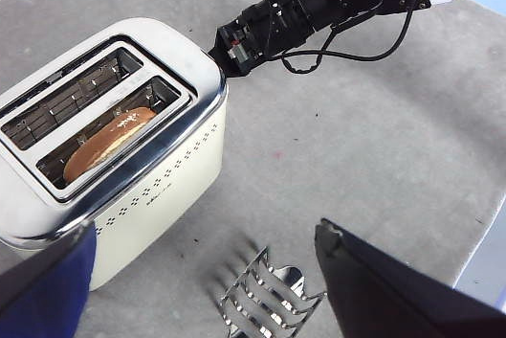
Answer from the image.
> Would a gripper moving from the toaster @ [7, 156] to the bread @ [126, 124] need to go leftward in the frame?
no
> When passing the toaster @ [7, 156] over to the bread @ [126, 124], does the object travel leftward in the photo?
no
